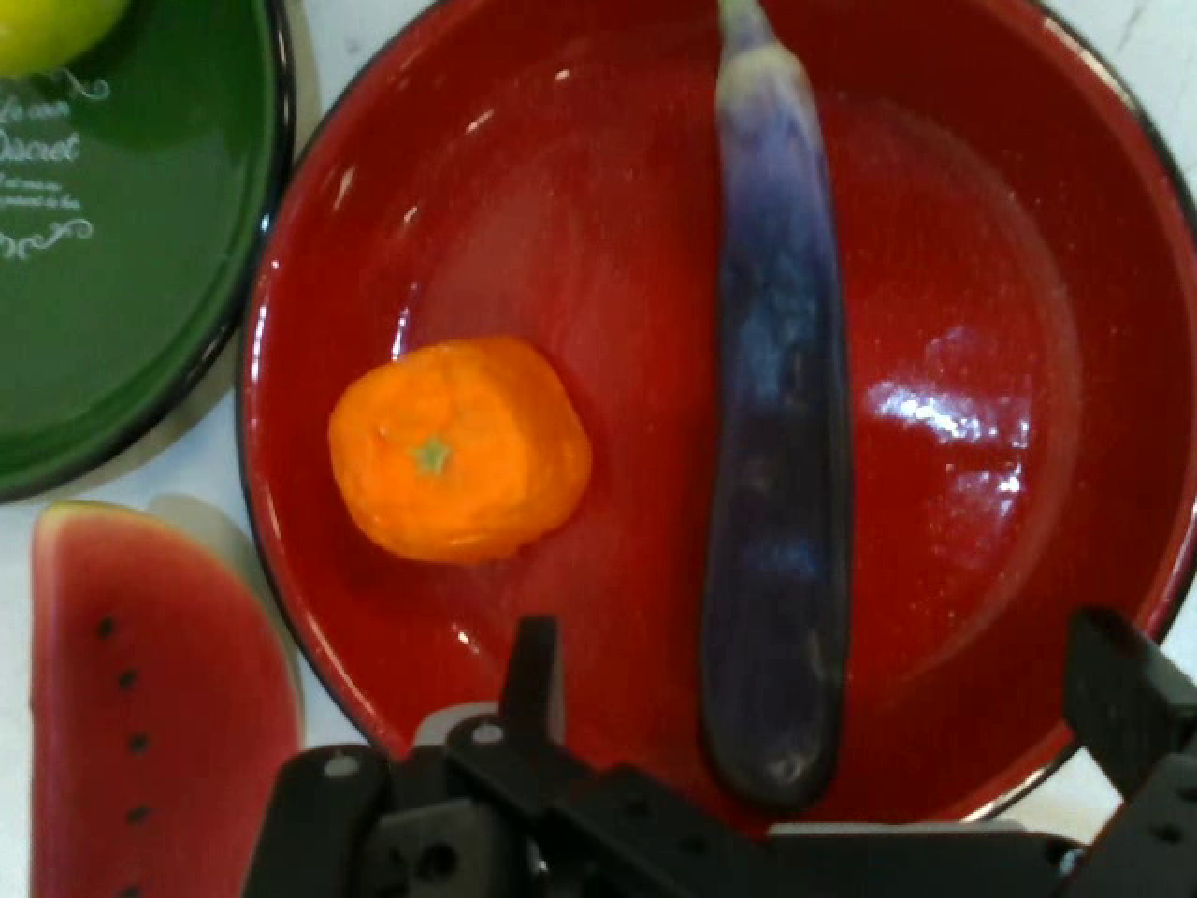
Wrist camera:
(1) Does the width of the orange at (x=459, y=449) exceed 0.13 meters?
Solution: no
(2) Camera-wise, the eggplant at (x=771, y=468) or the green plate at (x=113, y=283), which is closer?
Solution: eggplant
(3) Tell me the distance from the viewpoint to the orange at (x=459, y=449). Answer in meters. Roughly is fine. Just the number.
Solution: 0.28
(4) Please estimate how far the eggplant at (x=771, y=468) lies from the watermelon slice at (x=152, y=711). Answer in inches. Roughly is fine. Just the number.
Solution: 7
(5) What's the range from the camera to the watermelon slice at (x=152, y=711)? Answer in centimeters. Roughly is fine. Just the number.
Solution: 29
